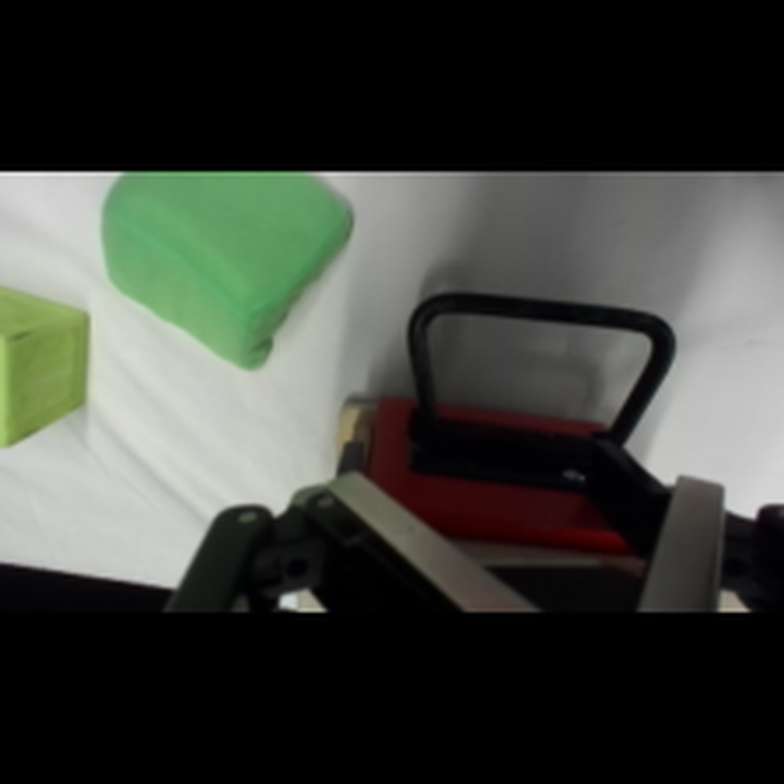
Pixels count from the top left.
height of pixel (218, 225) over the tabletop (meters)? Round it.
0.04 m
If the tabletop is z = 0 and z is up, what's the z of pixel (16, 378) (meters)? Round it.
0.05 m
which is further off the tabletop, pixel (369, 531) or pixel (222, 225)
pixel (369, 531)
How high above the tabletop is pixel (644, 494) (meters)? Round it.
0.12 m
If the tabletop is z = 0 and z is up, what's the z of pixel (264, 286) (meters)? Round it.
0.04 m
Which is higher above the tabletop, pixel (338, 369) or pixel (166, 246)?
pixel (166, 246)
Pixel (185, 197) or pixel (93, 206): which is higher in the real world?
pixel (185, 197)
